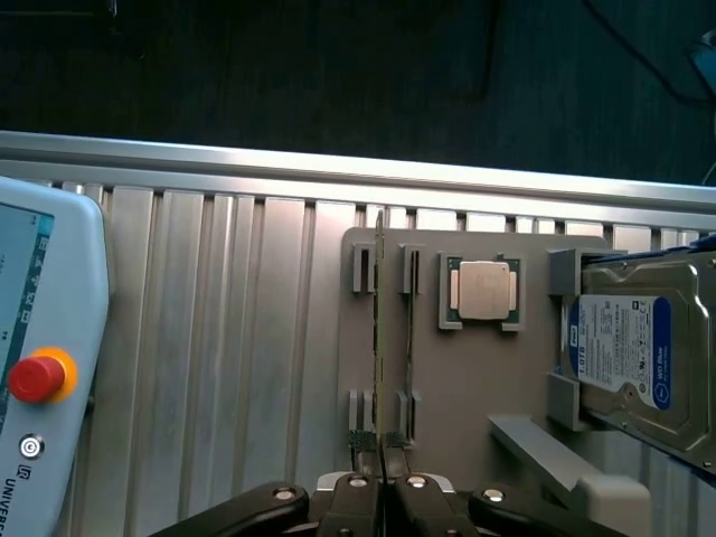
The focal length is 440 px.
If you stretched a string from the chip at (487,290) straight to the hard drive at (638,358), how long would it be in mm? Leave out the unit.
107

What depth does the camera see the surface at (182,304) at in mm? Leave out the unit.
339

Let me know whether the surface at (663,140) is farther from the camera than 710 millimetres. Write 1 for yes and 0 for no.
1

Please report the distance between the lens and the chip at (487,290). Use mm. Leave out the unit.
325

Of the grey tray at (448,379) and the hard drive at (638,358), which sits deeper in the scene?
grey tray

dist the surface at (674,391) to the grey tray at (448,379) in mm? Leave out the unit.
148

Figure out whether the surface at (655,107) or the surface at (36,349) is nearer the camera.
surface at (36,349)

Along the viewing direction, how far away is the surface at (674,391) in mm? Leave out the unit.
218

